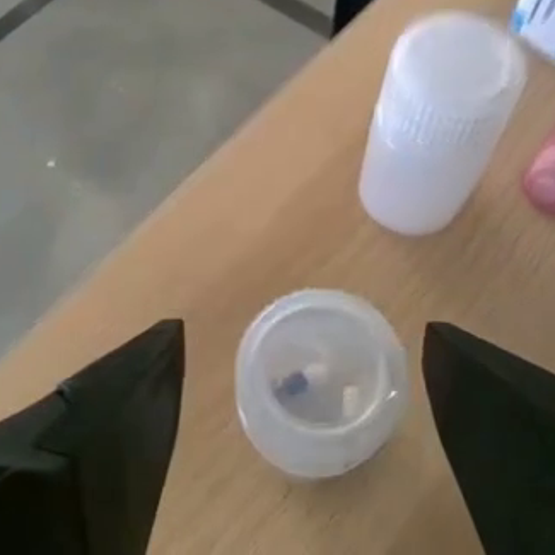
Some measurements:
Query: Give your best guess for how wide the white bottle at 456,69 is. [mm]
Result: 32 mm, roughly.
